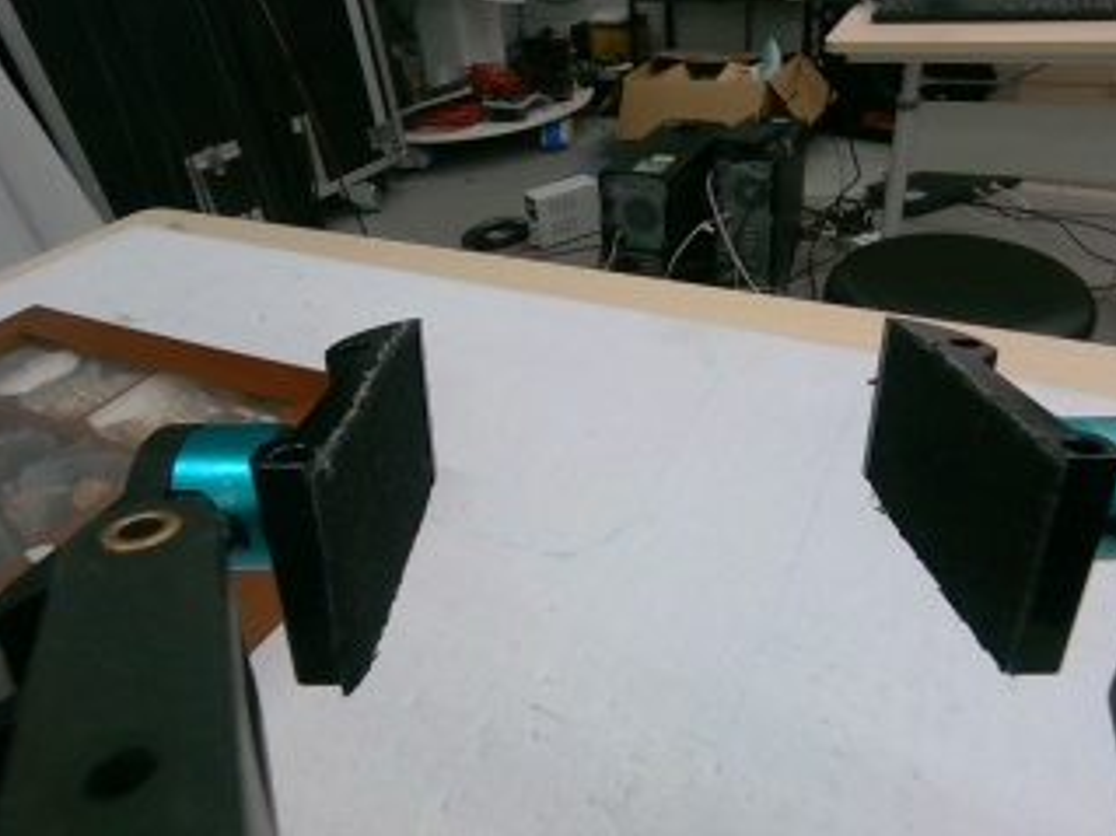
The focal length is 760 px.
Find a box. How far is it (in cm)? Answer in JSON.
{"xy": [680, 85], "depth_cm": 249.4}
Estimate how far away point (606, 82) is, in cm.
307.4
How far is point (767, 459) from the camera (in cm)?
35.9
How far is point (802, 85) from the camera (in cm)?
252.7
